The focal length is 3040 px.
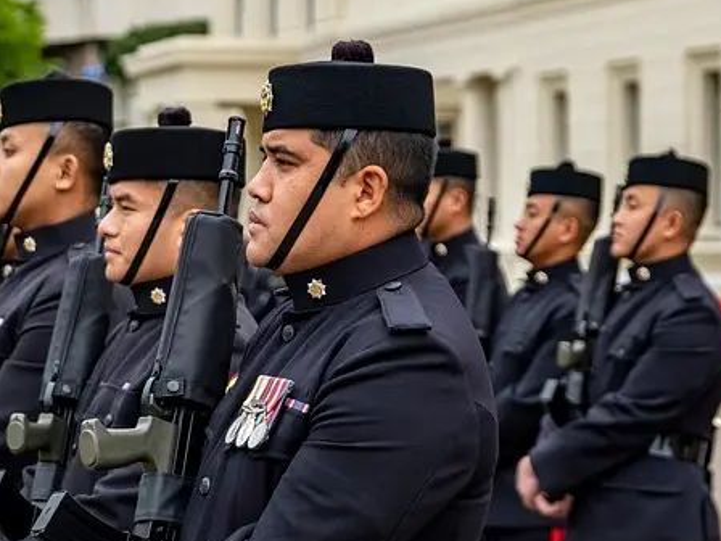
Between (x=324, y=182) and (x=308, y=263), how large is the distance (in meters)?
0.15

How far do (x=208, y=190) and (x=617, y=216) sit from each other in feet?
12.0

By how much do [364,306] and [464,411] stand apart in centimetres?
29

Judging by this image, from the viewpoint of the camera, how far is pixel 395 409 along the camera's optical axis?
5.24m

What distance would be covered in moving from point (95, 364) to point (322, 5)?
58935 millimetres

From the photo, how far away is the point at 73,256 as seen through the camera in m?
7.49

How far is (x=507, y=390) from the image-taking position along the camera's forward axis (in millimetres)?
11017

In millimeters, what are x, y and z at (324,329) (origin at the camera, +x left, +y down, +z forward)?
(65, 105, 5454)

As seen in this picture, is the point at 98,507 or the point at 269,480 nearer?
the point at 269,480

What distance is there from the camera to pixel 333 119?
18.0ft

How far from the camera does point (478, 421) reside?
17.5ft

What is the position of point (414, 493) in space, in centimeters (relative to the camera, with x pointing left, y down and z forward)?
(-9, 38, 521)

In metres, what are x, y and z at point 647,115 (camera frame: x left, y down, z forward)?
(-4.45, -2.41, 47.15)

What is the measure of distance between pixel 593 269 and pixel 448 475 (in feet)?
18.2

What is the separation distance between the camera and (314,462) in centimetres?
522

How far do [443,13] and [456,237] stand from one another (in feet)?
148

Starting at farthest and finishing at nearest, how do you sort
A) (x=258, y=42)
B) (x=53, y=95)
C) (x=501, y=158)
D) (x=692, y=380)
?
(x=258, y=42) > (x=501, y=158) > (x=692, y=380) > (x=53, y=95)

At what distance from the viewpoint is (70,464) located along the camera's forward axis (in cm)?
693

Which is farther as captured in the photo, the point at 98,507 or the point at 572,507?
the point at 572,507

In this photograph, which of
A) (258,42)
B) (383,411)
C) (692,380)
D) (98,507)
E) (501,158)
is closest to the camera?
(383,411)

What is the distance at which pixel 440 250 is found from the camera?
1214 cm

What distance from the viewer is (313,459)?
17.1 ft

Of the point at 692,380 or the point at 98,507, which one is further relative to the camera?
the point at 692,380
